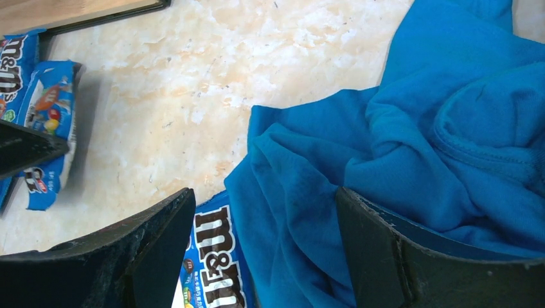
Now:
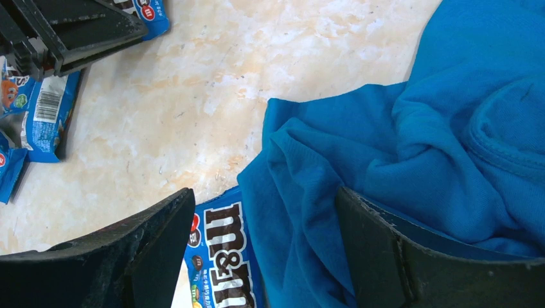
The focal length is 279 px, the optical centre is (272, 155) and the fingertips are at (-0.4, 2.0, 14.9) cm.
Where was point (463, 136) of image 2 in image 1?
[429, 134]
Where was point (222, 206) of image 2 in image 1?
[210, 210]
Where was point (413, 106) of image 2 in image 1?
[383, 108]
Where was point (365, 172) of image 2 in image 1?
[344, 170]
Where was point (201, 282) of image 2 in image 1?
[192, 284]
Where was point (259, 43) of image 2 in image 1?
[242, 55]
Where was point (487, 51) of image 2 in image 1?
[447, 56]
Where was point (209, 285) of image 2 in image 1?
[200, 286]
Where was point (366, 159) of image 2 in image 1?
[344, 158]
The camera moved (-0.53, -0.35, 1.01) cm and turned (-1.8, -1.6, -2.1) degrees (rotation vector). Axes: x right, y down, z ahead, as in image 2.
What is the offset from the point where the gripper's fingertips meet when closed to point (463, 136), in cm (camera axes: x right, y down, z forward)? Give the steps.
Same point in image 1: (429, 134)
Lens distortion: small
Without the rotation = (429, 134) rotated by (1.8, 1.6, 2.1) degrees = (441, 131)
Disparity in x = 441 - 463 = -22 px
Pixels from centre = 441 - 272 = 169 px
Depth = (focal length × move right - pixels from centre × move ahead) / disparity = (279 × (-0.53) - 169 × 1.01) / (-22) = (-147.87 - 170.69) / (-22) = -318.56 / (-22) = 14.5 cm
Right of the camera ≈ 10.1 cm
Down from the camera ≈ -1.0 cm
Offset = (right, down, depth) - fingertips = (10.1, -1.0, 14.5) - (-0.4, 2.0, 14.9) = (10.5, -3.0, -0.4) cm
Would the fingertips close on that exact spot? no
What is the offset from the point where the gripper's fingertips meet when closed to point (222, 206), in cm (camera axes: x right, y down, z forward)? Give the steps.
Same point in image 1: (210, 210)
Lens distortion: small
Without the rotation = (210, 210) rotated by (1.8, 1.6, 2.1) degrees = (217, 199)
Disparity in y = 199 - 206 = -7 px, too small to triangulate
Depth ≈ 19.7 cm
Right of the camera = (x - centre x) × depth / focal length = (222 - 272) × 19.7 / 279 = -3.5 cm
Down from the camera = (y - centre y) × depth / focal length = (206 - 155) × 19.7 / 279 = 3.6 cm
Offset = (right, down, depth) - fingertips = (-3.5, 3.6, 19.7) - (-0.4, 2.0, 14.9) = (-3.1, 1.6, 4.8) cm
Would the fingertips close on that exact spot? no
